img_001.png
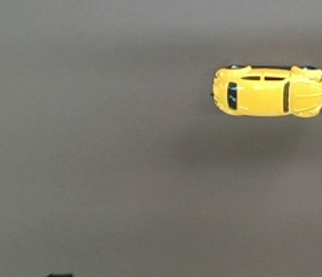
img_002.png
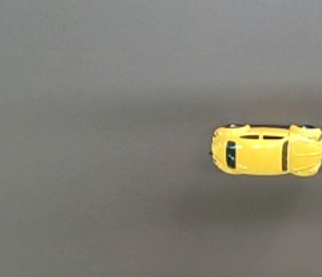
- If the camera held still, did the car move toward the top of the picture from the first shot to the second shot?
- No
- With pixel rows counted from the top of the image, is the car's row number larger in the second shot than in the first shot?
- Yes
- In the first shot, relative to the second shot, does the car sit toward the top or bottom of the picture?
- Top
